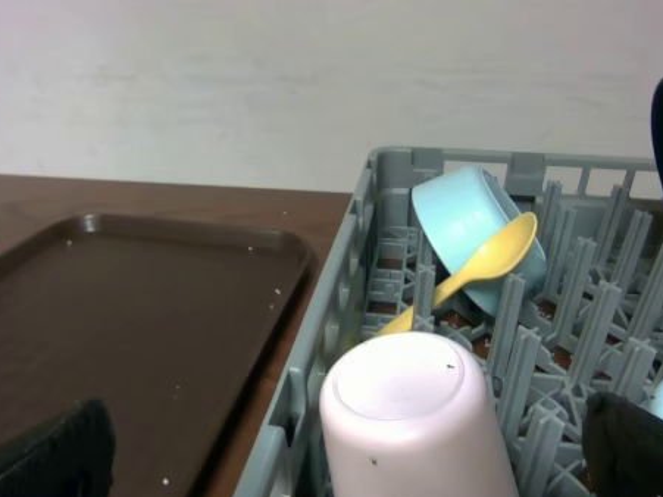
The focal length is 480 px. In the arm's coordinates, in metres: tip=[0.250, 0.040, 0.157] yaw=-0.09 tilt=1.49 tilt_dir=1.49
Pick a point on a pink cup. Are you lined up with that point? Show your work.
Pink cup: pixel (416, 428)
Spot straight below the gripper: below the image
Error right in the image ≈ 0.022 m
Error up in the image ≈ 0.034 m
Image right, in the arm's axes = (cos(yaw), sin(yaw)) = (cos(-0.09), sin(-0.09)) = (0.996, -0.090)
Image up, in the arm's axes = (-sin(yaw), cos(yaw)) = (0.090, 0.996)
Move = error right × image right + error up × image up = 0.022 × (0.996, -0.090) + 0.034 × (0.090, 0.996) = (0.025, 0.032) m
New position = tip + move = (0.250, 0.040) + (0.025, 0.032) = (0.275, 0.072) m
Distance to move = √(0.025² + 0.032²) = 0.041 m
Lined up (within 0.02 m)? 0.041 ≥ 0.02, so no
